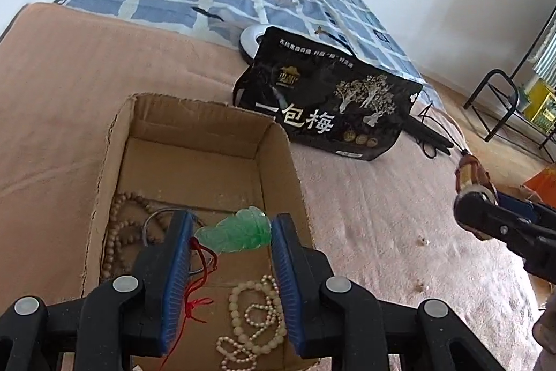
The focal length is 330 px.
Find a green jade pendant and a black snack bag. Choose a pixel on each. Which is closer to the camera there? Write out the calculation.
Green jade pendant: at (235, 230), depth ≈ 12.0 cm
Black snack bag: at (330, 104), depth ≈ 41.0 cm
Depths: 12.0 < 41.0
Closer: green jade pendant
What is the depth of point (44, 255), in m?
0.237
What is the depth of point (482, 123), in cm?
173.3
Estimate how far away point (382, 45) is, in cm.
97.1
